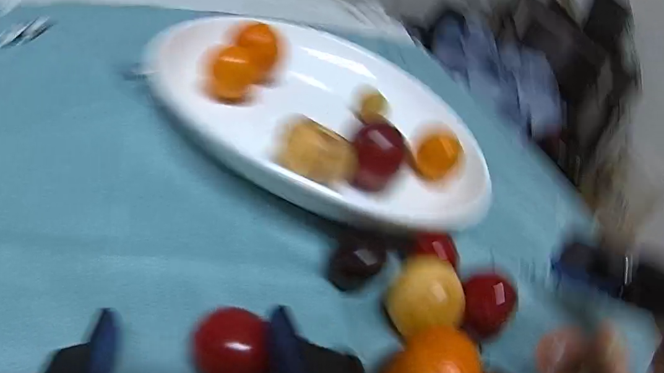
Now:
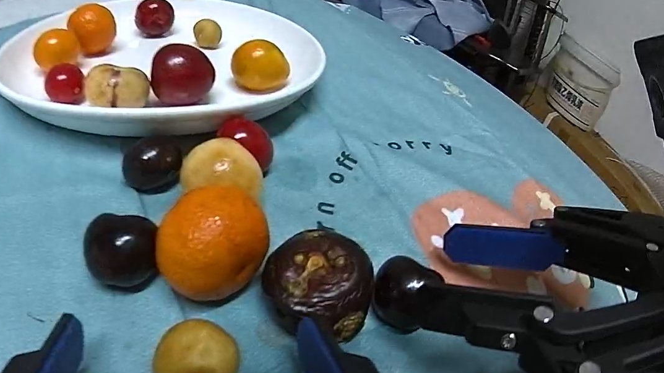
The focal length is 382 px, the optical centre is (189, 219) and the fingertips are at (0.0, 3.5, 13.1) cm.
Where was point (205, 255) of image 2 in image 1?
out of view
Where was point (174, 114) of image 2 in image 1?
[386, 214]
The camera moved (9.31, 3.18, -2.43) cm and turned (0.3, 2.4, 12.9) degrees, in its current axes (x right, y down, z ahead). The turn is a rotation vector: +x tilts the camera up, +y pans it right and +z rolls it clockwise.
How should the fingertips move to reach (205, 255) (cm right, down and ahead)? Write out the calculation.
In image 1: out of view, so can't triangulate
Depth ≈ 12.6 cm
Right of the camera = (x - centre x) * depth / focal length = (205 - 189) * 12.6 / 382 = 0.5 cm
Down from the camera = (y - centre y) * depth / focal length = (255 - 219) * 12.6 / 382 = 1.2 cm
From the fingertips = (right, down, depth) - fingertips = (0.5, 1.2, 12.6) - (0.0, 3.5, 13.1) = (0.5, -2.3, -0.5) cm
Between the fingers? no
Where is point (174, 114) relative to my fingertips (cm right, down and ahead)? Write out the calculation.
In image 1: (386, 214)
Lens distortion: too large to triangulate
Depth ≈ 18.2 cm
Right of the camera = (x - centre x) * depth / focal length = (174 - 189) * 18.2 / 382 = -0.7 cm
Down from the camera = (y - centre y) * depth / focal length = (114 - 219) * 18.2 / 382 = -5.0 cm
From the fingertips = (right, down, depth) - fingertips = (-0.7, -5.0, 18.2) - (0.0, 3.5, 13.1) = (-0.7, -8.5, 5.1) cm
Between the fingers? no
